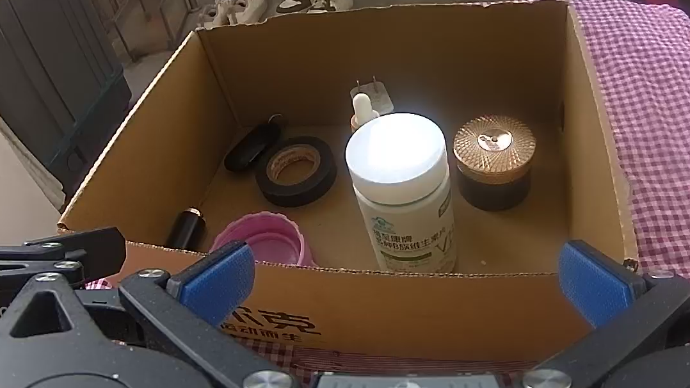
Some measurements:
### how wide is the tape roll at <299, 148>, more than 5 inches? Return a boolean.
false

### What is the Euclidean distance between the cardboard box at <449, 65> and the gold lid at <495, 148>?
3.1 inches

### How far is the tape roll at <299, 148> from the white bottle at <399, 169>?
6.7 inches

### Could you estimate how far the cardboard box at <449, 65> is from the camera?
13.9 inches

